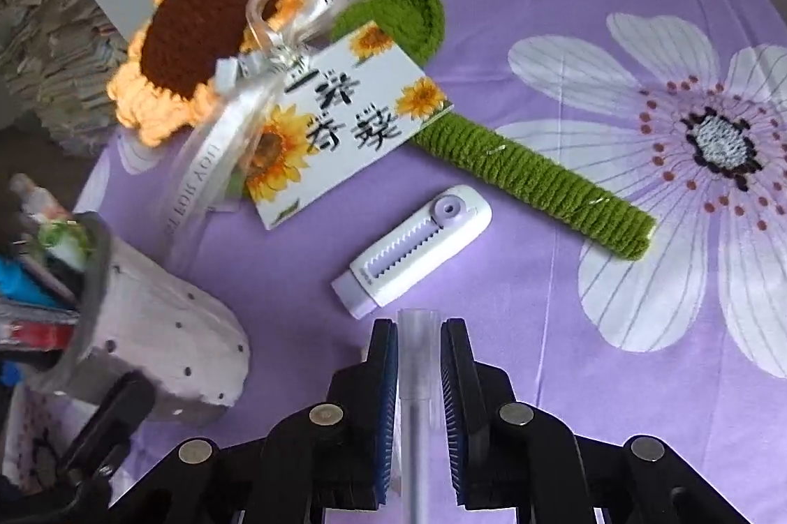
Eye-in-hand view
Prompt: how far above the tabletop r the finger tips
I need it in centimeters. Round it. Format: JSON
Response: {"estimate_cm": 5}

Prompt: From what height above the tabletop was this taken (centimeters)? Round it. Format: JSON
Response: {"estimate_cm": 18}

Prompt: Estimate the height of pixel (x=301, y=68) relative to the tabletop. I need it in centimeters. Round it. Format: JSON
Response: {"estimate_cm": 3}

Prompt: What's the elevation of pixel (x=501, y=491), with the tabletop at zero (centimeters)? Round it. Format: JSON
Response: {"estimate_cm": 10}

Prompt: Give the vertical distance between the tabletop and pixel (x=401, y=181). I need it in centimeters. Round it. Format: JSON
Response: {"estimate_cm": 0}

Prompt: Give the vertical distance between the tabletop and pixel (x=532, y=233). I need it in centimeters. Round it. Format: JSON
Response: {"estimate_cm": 0}

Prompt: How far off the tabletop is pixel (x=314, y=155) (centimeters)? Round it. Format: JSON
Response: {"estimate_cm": 3}

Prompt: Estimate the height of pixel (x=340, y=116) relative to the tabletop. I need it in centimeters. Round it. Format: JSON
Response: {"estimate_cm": 3}

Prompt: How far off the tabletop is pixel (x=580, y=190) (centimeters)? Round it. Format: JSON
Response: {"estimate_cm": 2}

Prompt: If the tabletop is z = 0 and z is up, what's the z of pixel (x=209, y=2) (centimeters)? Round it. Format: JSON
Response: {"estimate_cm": 7}

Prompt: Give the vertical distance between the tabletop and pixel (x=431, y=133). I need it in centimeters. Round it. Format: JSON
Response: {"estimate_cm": 2}

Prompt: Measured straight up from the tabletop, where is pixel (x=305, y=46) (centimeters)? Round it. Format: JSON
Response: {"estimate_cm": 4}

